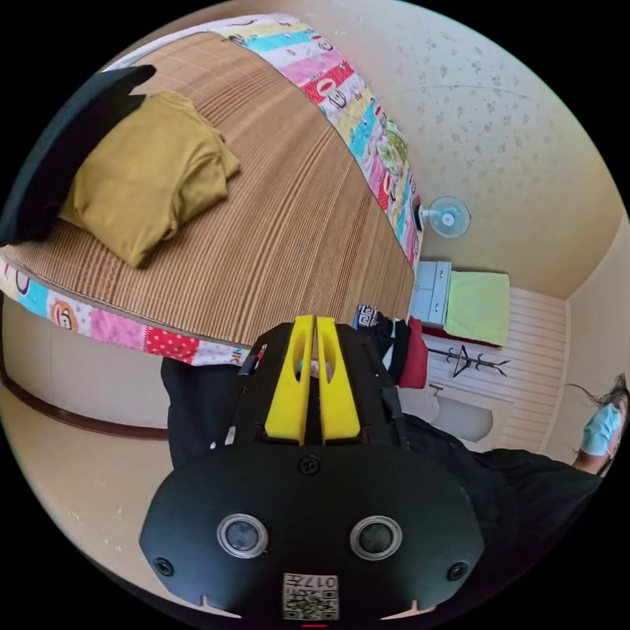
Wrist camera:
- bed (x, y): column 289, row 217
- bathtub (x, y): Not found
